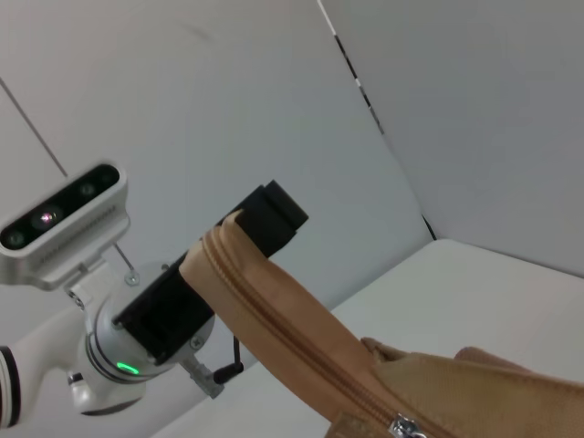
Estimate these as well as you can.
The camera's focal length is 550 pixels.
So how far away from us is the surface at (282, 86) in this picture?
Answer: 767mm
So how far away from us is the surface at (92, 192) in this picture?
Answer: 328mm
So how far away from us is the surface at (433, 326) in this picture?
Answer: 646mm
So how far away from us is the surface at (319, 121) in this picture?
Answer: 793mm
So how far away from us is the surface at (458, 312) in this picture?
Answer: 647mm
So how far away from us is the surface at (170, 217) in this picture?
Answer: 740mm
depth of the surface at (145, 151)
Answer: 716mm
